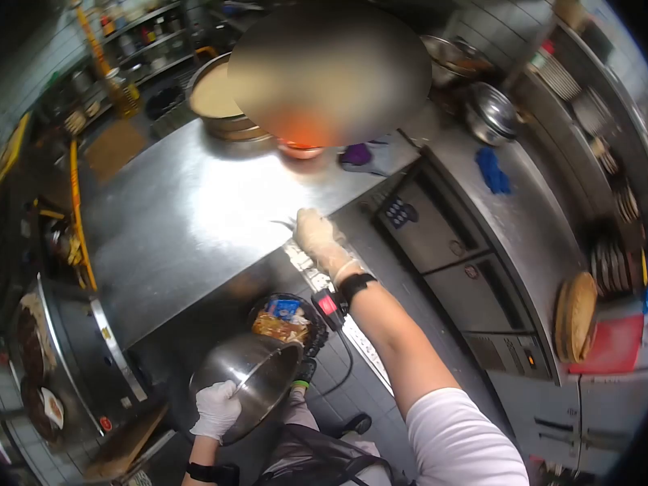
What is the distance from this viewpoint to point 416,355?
0.279 m

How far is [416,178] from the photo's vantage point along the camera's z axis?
0.896 meters

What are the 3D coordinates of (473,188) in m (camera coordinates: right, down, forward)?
(0.490, -0.172, 0.693)

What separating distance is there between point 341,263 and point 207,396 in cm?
33.8

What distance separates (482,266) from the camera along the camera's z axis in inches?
30.84

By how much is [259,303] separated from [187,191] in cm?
60.9

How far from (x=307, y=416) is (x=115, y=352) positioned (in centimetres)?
89.6

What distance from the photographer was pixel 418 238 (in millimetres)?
1129

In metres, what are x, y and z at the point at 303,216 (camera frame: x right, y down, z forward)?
(-0.040, -0.054, 0.498)

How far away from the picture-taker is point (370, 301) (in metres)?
0.349

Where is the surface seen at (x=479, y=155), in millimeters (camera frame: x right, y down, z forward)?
(557, -303, 718)

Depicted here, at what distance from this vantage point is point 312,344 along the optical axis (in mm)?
968

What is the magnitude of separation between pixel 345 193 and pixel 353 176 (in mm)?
51

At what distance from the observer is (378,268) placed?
53.33 inches

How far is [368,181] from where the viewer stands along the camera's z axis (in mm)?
627

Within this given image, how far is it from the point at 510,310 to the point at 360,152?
0.804m

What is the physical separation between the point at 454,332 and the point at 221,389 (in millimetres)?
1278

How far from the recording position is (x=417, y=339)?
295 millimetres
